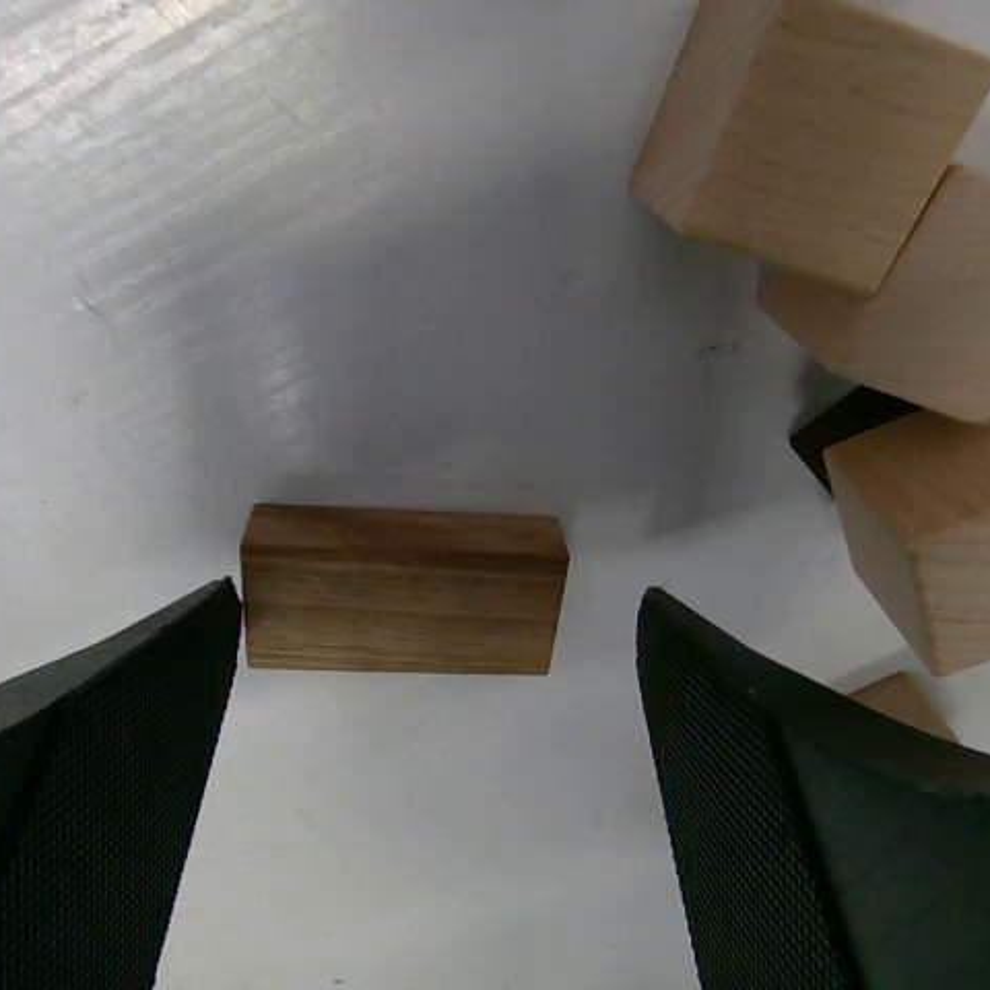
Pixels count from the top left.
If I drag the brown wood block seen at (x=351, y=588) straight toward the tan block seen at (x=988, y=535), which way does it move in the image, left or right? Right
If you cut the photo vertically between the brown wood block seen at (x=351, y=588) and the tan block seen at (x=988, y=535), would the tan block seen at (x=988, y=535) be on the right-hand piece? Yes
